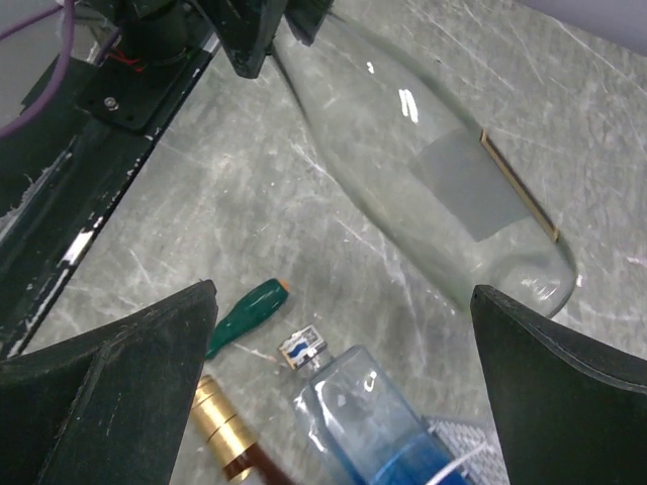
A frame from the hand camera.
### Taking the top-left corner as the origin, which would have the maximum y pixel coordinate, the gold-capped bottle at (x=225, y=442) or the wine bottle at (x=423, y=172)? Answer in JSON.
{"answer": "the gold-capped bottle"}

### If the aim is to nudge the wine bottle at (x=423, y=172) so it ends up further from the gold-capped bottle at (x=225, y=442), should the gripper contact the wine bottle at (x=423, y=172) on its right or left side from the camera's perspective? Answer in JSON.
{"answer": "left"}

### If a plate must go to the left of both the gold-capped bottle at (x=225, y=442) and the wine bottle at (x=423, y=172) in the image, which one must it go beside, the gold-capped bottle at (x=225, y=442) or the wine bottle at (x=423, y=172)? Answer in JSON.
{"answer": "the gold-capped bottle"}

